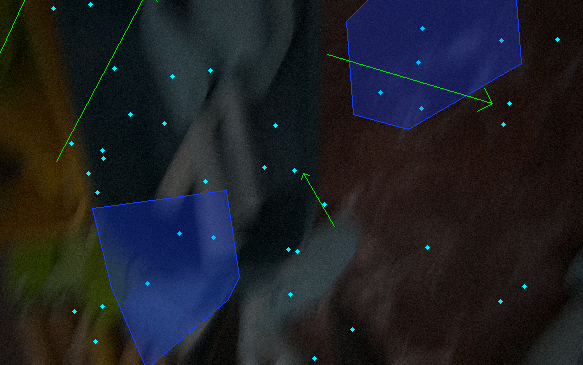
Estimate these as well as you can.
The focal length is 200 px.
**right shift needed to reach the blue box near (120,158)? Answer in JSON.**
{"estimate": false}

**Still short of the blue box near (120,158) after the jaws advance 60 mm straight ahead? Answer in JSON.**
{"estimate": true}

